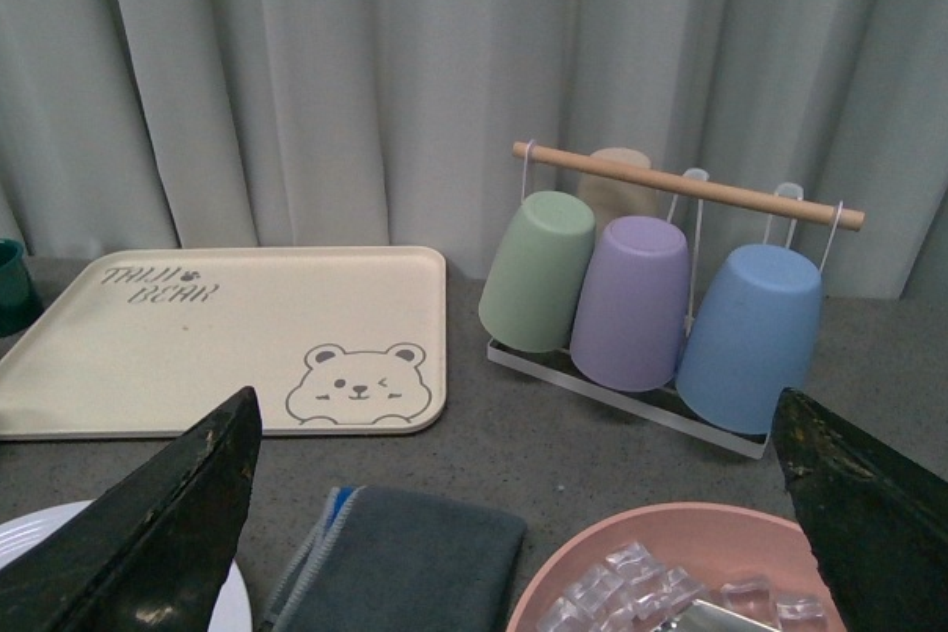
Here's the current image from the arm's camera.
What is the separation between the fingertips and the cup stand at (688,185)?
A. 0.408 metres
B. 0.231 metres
A
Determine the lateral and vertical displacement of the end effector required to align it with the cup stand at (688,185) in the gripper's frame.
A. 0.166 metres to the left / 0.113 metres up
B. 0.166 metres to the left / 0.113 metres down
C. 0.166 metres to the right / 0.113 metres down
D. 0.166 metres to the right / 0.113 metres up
C
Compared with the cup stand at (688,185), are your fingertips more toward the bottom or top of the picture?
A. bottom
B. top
A
